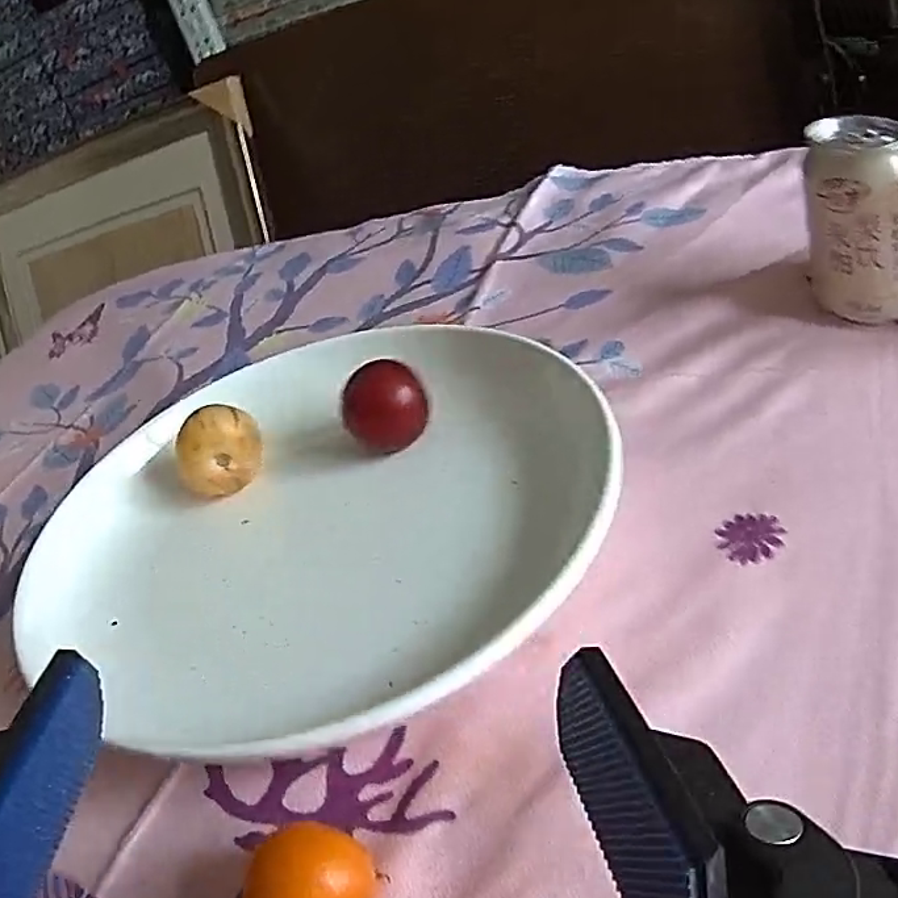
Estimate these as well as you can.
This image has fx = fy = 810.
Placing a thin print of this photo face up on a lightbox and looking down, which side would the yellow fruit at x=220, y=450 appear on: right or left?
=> Left
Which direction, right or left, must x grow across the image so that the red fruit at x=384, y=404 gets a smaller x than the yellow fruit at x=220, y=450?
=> Left
